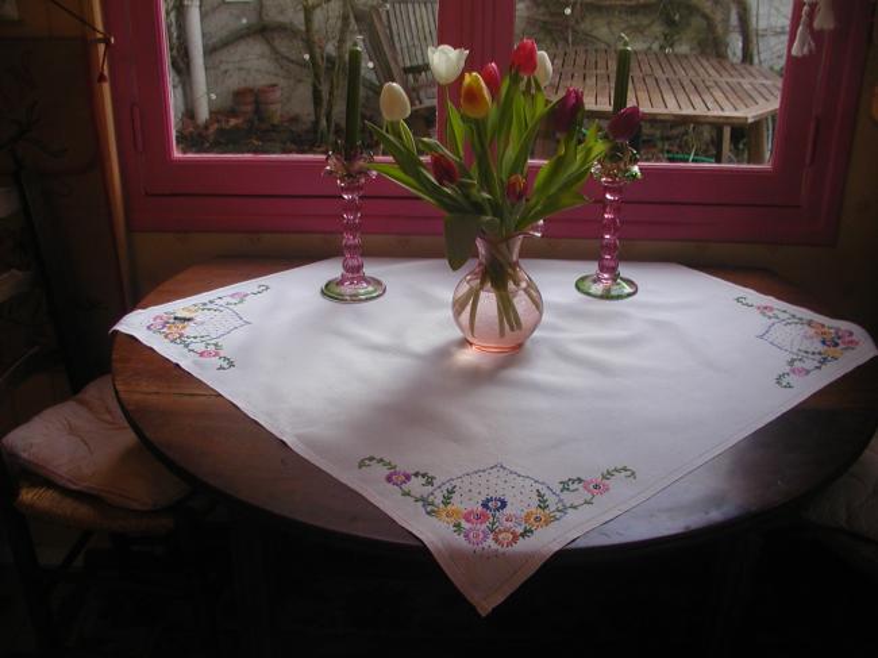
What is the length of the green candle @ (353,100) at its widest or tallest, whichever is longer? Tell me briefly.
Around 0.18 m long.

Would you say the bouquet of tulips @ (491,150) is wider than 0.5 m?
no

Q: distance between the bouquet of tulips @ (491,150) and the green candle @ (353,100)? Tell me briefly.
About 0.28 m.

